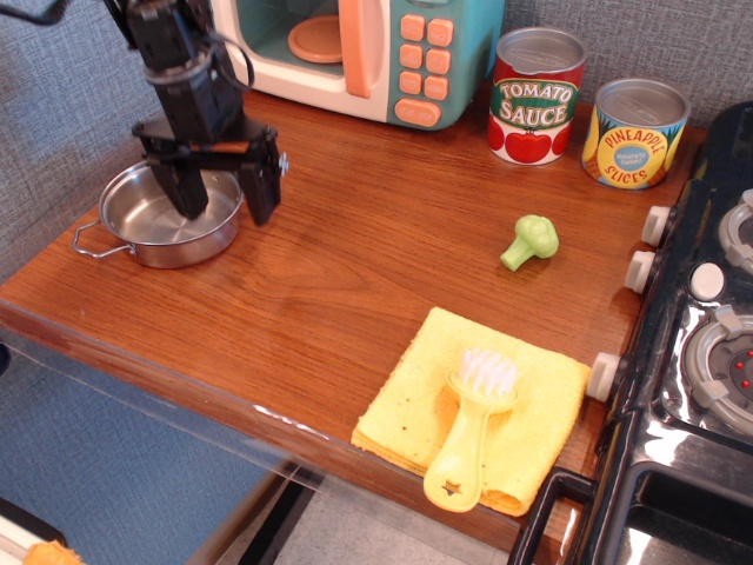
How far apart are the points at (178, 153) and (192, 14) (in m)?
0.100
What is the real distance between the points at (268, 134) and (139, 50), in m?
0.086
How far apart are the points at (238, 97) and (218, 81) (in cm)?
2.4
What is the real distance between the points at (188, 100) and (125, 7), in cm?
5.9
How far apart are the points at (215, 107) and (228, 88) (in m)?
0.019
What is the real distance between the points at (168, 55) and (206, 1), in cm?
4.5
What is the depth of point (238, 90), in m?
0.453
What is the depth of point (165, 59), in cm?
40.1
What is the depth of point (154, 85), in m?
0.406
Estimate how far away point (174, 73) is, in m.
0.403
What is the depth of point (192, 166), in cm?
46.3
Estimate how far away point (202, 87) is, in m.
0.417
